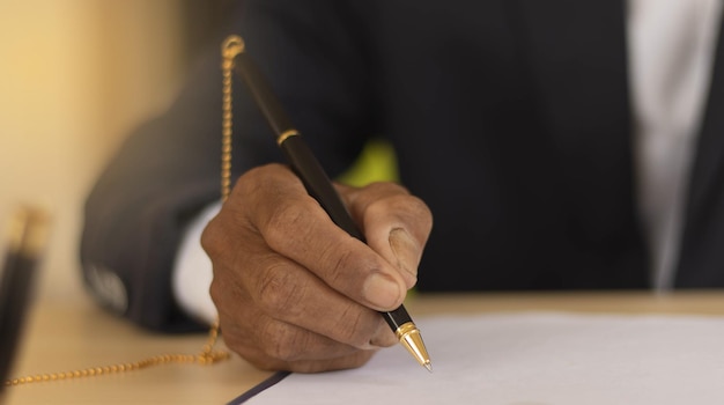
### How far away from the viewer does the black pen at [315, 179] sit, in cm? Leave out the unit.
49

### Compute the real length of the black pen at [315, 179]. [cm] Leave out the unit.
14

